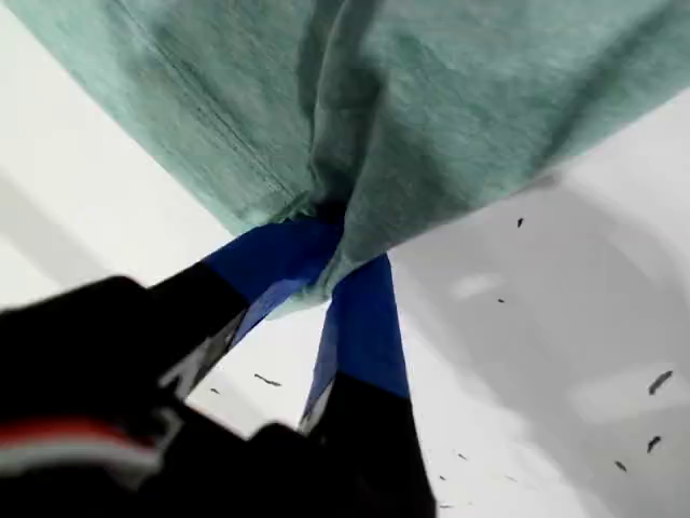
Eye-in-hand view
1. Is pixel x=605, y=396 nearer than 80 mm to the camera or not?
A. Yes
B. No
B
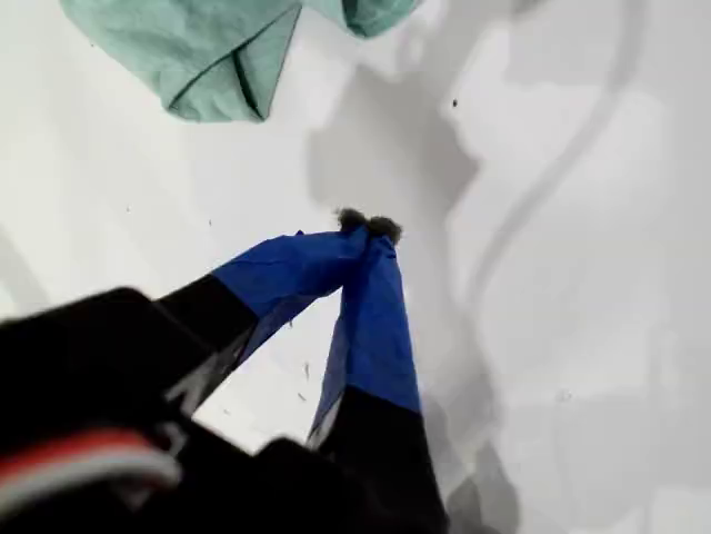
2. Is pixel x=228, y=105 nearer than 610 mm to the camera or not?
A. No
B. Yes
B
